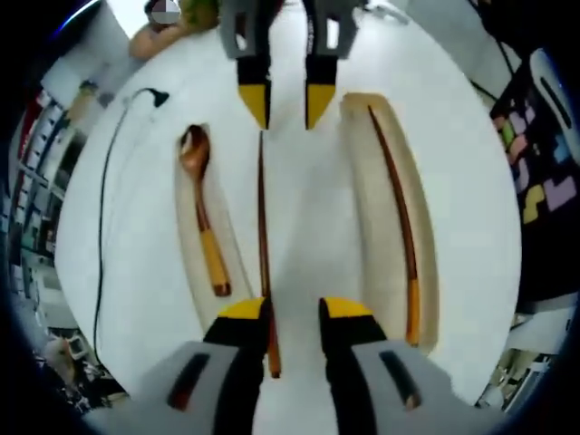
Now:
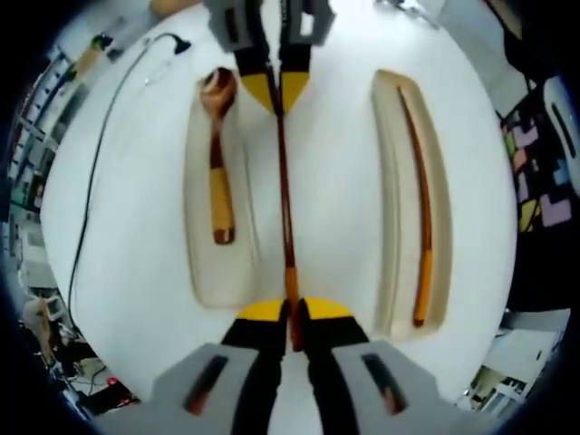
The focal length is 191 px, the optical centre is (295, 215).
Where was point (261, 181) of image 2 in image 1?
[245, 238]
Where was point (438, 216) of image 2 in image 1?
[421, 240]
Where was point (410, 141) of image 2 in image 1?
[385, 166]
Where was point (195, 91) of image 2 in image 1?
[175, 149]
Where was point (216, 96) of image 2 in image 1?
[192, 156]
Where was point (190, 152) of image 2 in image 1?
[181, 214]
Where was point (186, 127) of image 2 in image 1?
[174, 189]
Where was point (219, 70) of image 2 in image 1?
[191, 128]
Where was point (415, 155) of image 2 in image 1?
[392, 180]
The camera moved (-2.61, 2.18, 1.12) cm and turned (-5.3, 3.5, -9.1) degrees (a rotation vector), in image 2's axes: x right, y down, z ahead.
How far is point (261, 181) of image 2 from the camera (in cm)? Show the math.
Match in image 1: (245, 238)
Lens distortion: small
Without the rotation = (245, 238) rotated by (5.3, -3.5, 9.1) degrees = (231, 211)
Shift in x = 231 - 261 = -30 px
Pixels from centre = 231 - 295 = -64 px
Depth = (focal length * move right - pixels from centre * move ahead) / shift = (191 * (-2.61) - (-64) * 1.12) / (-30) = (-498.51 - (-71.68)) / (-30) = -426.83 / (-30) = 14.2 cm
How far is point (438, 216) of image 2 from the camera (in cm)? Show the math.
Match in image 1: (421, 240)
Lens distortion: too large to triangulate
Depth: about 11.9 cm
